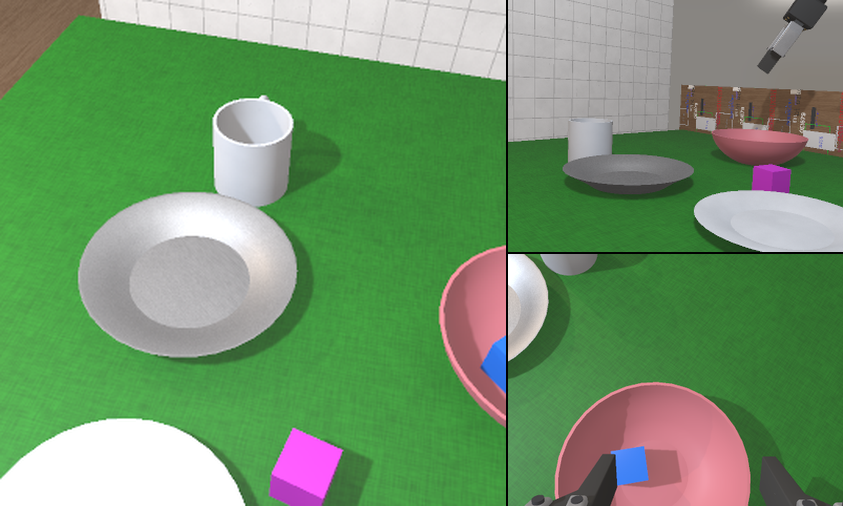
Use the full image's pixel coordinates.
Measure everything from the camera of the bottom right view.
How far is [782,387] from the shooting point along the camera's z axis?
1.210ft

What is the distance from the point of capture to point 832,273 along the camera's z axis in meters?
0.437

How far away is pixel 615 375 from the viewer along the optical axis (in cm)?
35.3

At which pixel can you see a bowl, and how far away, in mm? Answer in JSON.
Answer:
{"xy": [681, 474], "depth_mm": 318}

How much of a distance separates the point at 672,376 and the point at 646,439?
0.282ft

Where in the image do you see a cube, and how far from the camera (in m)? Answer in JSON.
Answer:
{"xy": [630, 465], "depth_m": 0.282}

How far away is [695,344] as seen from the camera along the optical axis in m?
0.377

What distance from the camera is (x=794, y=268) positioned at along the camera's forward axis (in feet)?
1.422

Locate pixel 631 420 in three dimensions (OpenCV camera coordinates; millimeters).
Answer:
(-50, 46, 321)

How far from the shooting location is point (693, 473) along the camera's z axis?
319 millimetres

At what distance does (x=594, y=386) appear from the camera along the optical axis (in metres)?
0.346

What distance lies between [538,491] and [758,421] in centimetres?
26.9

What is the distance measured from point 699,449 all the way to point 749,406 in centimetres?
8.8

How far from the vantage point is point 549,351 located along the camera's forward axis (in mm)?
355

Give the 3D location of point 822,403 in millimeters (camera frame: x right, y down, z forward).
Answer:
(192, 31, 367)
